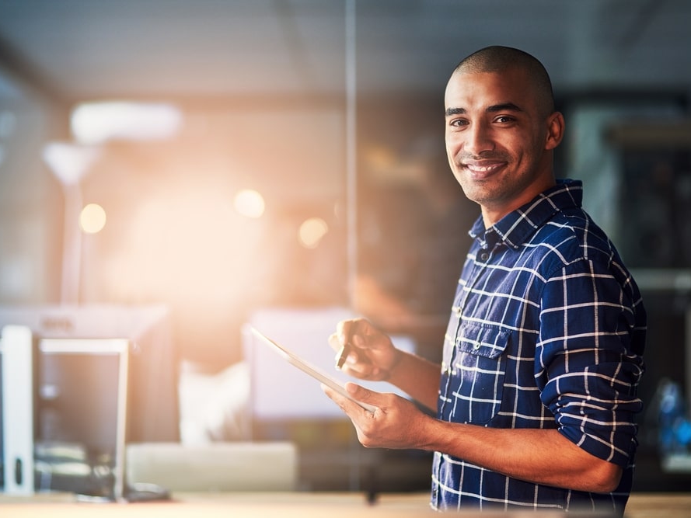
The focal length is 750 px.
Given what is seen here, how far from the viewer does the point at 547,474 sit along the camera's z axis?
1.04m

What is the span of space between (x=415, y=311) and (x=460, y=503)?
342cm

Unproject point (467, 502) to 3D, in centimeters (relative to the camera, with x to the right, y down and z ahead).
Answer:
(19, 38, 118)

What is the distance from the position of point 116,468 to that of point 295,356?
794 mm

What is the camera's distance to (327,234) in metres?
4.62

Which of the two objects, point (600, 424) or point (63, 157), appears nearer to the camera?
point (600, 424)

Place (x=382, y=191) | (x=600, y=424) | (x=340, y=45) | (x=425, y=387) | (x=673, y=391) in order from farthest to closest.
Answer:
(x=382, y=191) → (x=340, y=45) → (x=673, y=391) → (x=425, y=387) → (x=600, y=424)

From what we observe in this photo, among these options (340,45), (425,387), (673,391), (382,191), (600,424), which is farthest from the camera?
(382,191)

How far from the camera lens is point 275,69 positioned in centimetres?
465

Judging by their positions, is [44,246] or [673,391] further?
[44,246]

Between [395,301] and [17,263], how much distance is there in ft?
8.46

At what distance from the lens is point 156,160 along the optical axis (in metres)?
5.19

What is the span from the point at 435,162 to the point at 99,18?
7.60 feet

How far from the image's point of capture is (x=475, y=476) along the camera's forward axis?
1.17 m

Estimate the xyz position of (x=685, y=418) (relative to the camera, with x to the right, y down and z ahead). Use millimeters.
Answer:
(1743, 816, 3834)

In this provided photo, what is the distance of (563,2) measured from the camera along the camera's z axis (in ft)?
12.3

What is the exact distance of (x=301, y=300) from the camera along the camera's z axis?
470cm

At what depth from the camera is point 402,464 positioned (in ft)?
7.90

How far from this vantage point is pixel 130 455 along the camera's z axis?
6.27 feet

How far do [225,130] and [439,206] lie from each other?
1548 mm

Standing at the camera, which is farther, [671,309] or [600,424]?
[671,309]

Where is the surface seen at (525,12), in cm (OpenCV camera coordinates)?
(93, -127, 384)

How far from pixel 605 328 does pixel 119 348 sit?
46.6 inches
